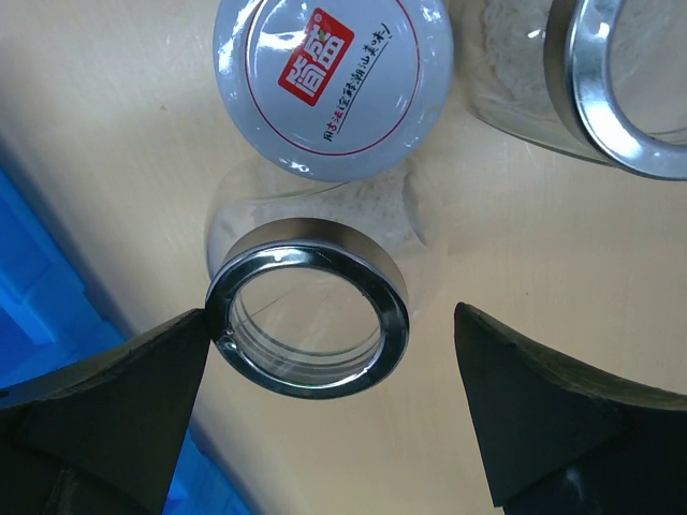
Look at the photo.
Query: How far is pixel column 231, row 325 from where the picture was taken, in millimetres? Roughly is fine. Digits only.
Result: 144
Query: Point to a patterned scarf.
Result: Not found.
Query: What's the depth to the capped jar at column 330, row 82, in millimetres? Roughly is fine. Digits only.
Result: 109
